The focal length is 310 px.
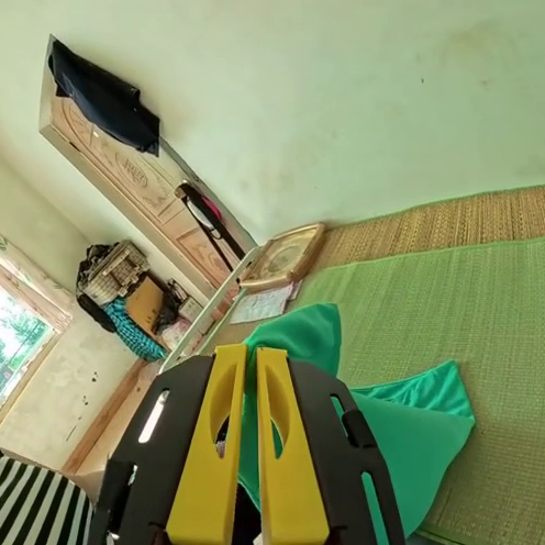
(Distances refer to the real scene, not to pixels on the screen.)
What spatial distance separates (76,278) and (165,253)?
1110 mm

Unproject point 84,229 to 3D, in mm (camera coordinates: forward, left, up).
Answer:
(2584, 1727, 490)

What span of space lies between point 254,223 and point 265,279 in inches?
16.50

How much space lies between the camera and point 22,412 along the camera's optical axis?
1996mm

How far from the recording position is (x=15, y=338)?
2186 millimetres

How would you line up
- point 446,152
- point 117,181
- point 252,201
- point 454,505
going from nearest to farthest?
point 454,505, point 446,152, point 252,201, point 117,181

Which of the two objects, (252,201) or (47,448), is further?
(47,448)

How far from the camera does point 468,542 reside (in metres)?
0.256

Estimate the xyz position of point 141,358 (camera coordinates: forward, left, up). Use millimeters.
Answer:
(2792, 1310, -813)

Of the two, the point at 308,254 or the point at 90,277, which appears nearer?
the point at 308,254

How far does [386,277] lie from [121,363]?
8.869ft

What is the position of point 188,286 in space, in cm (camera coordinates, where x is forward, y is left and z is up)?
(238.4, 66.0, -9.4)

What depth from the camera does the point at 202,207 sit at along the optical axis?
1503 mm

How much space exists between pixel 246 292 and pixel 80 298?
1894 millimetres

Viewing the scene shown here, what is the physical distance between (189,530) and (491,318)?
2.183ft

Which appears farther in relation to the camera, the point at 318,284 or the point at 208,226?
the point at 208,226

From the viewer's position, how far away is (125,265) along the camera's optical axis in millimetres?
2187

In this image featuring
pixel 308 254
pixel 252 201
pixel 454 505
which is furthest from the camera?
pixel 252 201

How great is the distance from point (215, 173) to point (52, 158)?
1.586 meters

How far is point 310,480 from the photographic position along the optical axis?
0.199 ft

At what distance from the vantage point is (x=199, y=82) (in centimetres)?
106.3

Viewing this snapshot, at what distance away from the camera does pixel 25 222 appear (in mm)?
2352

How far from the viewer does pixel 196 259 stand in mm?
2181
